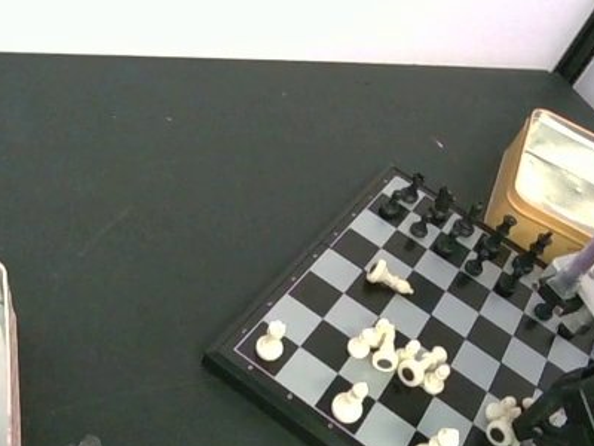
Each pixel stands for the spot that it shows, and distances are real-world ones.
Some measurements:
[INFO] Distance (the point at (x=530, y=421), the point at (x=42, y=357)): 0.31 m
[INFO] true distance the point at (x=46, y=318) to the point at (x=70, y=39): 0.33 m
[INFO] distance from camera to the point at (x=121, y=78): 0.57 m
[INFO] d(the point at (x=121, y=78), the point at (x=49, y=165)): 0.14 m
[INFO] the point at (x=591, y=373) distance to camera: 0.31 m
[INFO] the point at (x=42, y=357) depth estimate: 0.36 m
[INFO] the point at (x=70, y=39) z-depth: 0.59 m
